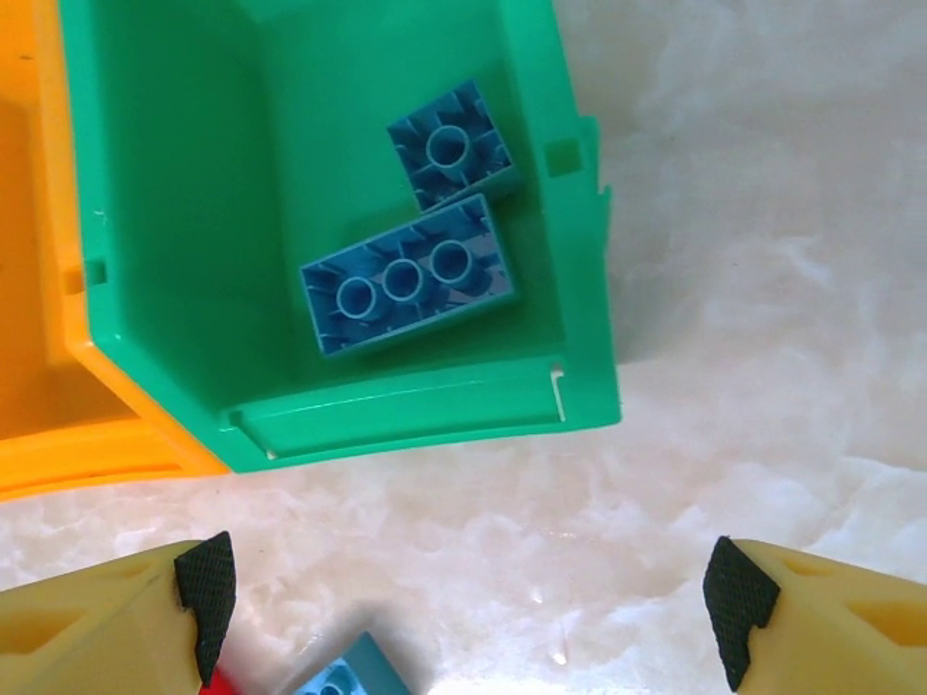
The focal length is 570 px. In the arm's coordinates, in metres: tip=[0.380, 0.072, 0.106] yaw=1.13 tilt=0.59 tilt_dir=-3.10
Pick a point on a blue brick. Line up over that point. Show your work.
Blue brick: at (341, 674)
Where the gripper would land: (552, 481)
Error right in the image ≈ -0.067 m
Error up in the image ≈ -0.062 m
Image right, in the arm's axes = (cos(yaw), sin(yaw)) = (cos(1.13), sin(1.13)) = (0.427, 0.904)
Image up, in the arm's axes = (-sin(yaw), cos(yaw)) = (-0.904, 0.427)
Move = error right * image right + error up * image up = -0.067 * (0.427, 0.904) + (-0.062) * (-0.904, 0.427) = (0.027, -0.087) m
New position = tip + move = (0.380, 0.072) + (0.027, -0.087) = (0.407, -0.015) m
Distance to move = sqrt(0.027^2 + (-0.087)^2) = 0.091 m
Lined up already (within 0.02 m)? 0.091 >= 0.02, so no
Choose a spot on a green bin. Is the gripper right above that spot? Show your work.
Green bin: at (175, 217)
Where the gripper would land: (552, 481)
Error right in the image ≈ -0.095 m
Error up in the image ≈ 0.078 m
Image right, in the arm's axes = (cos(yaw), sin(yaw)) = (cos(1.13), sin(1.13)) = (0.427, 0.904)
Image up, in the arm's axes = (-sin(yaw), cos(yaw)) = (-0.904, 0.427)
Move = error right * image right + error up * image up = -0.095 * (0.427, 0.904) + 0.078 * (-0.904, 0.427) = (-0.111, -0.053) m
New position = tip + move = (0.380, 0.072) + (-0.111, -0.053) = (0.269, 0.019) m
Distance to move = sqrt((-0.111)^2 + (-0.053)^2) = 0.123 m
Lined up (within 0.02 m)? 0.123 >= 0.02, so no
